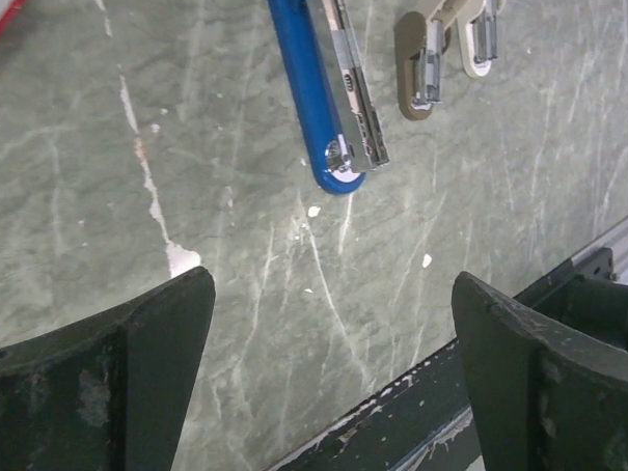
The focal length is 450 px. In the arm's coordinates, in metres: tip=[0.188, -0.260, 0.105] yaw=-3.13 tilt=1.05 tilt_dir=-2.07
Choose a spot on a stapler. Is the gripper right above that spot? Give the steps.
Stapler: at (338, 118)
Where the gripper would land: (208, 253)
Offset right in the image ≈ 0.065 m
Offset up in the image ≈ 0.072 m
Image right, in the arm's axes = (cos(yaw), sin(yaw)) = (cos(-3.13), sin(-3.13)) = (-1.000, -0.012)
Image up, in the arm's axes = (-sin(yaw), cos(yaw)) = (0.012, -1.000)
Move = offset right * image right + offset up * image up = 0.065 * (-1.000, -0.012) + 0.072 * (0.012, -1.000) = (-0.064, -0.073) m
New position = tip + move = (0.188, -0.260) + (-0.064, -0.073) = (0.124, -0.333) m
Length of the move = sqrt((-0.064)^2 + (-0.073)^2) = 0.097 m
Lined up (within 0.02 m)? 0.097 >= 0.02, so no
